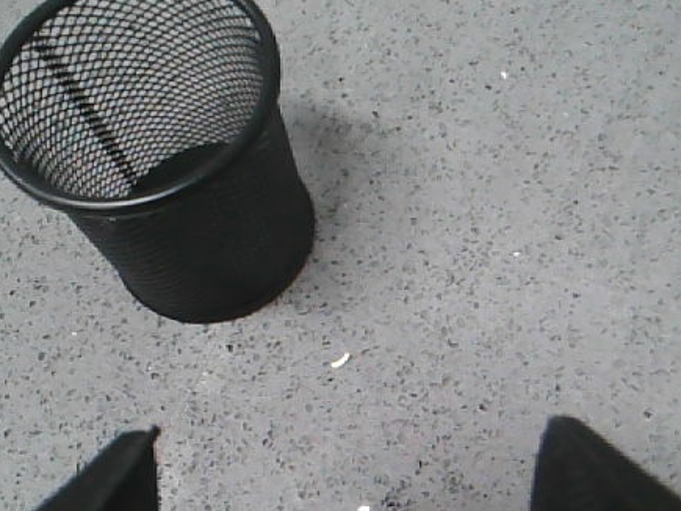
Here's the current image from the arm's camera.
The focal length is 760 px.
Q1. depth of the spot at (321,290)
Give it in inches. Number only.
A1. 11.6

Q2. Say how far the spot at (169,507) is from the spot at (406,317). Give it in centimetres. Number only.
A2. 10.7

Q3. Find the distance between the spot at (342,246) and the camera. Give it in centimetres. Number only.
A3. 30.2

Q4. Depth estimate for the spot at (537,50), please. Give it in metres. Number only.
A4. 0.335

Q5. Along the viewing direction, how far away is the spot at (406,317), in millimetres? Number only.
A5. 286

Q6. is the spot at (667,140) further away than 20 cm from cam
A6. Yes

